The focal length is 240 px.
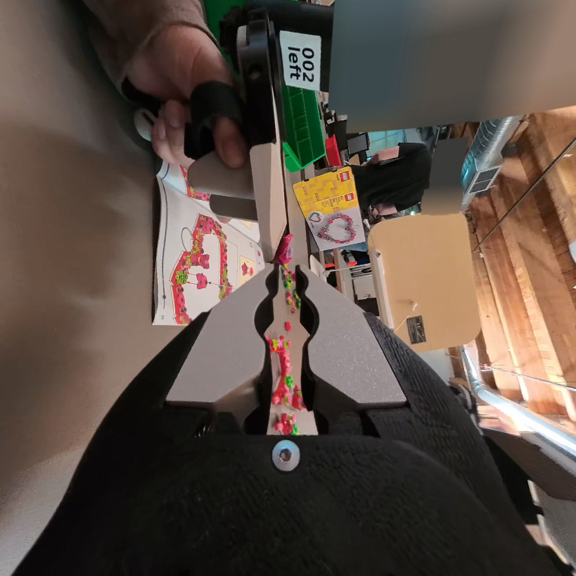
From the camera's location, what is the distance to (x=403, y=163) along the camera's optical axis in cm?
176.5

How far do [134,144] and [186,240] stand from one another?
8.0cm

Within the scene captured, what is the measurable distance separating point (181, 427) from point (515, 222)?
5.47 m

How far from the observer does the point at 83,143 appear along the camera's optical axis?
15.3 centimetres

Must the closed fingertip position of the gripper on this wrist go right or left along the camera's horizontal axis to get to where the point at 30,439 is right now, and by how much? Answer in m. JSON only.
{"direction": "left", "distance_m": 0.117}

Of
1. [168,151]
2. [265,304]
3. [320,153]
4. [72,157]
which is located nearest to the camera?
[265,304]

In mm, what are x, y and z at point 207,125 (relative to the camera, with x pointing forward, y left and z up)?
(142, 47, 95)

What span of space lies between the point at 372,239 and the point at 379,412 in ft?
1.88

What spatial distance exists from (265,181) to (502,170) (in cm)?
575.8

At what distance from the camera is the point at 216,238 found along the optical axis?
0.838ft

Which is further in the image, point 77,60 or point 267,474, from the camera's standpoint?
point 77,60

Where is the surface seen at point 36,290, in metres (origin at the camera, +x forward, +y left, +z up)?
(0.121, 0.126, -0.001)

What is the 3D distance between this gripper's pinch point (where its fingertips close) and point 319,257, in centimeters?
60.5

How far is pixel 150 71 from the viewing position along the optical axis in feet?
0.53

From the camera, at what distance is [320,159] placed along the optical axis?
7.829ft

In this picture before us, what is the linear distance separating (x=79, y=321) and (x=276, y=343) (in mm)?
228

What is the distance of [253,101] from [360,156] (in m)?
4.95

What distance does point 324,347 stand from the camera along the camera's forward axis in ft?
0.26

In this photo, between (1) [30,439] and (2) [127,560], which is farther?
(1) [30,439]

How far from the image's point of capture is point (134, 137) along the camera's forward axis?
18.9cm

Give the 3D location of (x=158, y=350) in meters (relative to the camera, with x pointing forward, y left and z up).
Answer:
(0.179, 0.096, -0.046)

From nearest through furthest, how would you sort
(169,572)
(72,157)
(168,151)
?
(169,572)
(72,157)
(168,151)

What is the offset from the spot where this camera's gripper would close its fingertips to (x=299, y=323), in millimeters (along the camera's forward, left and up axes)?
(321, -22, -83)

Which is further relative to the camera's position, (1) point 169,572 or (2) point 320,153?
(2) point 320,153

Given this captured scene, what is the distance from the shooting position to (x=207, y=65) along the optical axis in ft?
0.47

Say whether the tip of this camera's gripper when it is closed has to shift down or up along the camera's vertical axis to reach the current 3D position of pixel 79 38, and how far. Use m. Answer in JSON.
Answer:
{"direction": "up", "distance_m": 0.153}

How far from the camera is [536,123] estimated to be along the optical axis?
3031mm
